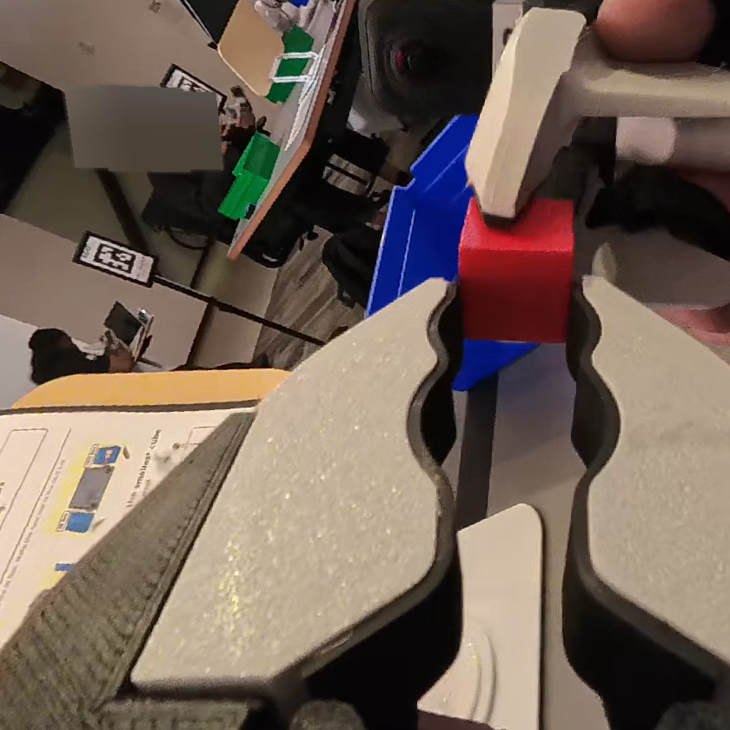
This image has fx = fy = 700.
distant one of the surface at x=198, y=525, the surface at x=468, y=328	the surface at x=468, y=328
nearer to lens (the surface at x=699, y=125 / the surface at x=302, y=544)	the surface at x=302, y=544
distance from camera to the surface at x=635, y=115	12.9cm
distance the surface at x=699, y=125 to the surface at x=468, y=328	9.5cm
